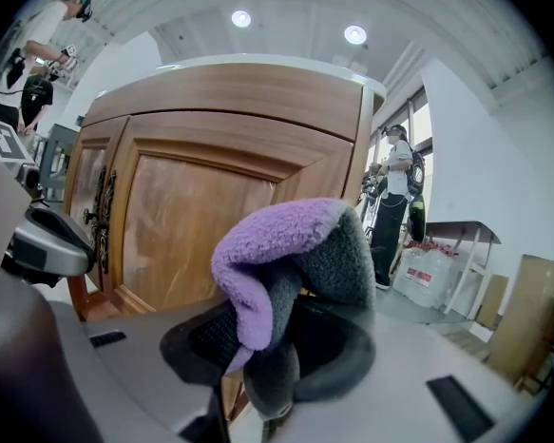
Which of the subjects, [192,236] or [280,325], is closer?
[280,325]

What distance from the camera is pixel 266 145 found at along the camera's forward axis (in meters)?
0.107

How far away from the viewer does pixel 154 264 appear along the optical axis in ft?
0.400

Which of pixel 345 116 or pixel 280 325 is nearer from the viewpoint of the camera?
pixel 280 325

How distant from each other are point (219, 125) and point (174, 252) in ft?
0.415

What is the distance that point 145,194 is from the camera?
12.0 cm

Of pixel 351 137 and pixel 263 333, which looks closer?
pixel 263 333

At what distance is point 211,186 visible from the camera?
0.116m

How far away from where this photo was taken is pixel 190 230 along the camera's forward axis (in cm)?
11.8

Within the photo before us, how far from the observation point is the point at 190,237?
0.119m

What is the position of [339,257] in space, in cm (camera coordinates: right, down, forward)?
(3.3, 1.9, 7.2)

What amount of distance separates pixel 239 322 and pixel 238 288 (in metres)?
0.023

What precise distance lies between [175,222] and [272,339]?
12.8 cm

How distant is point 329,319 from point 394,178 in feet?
4.772

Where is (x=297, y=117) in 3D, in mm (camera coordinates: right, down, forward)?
(18, -88, 105)

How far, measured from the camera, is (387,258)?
1.081 m

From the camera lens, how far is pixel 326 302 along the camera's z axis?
75mm
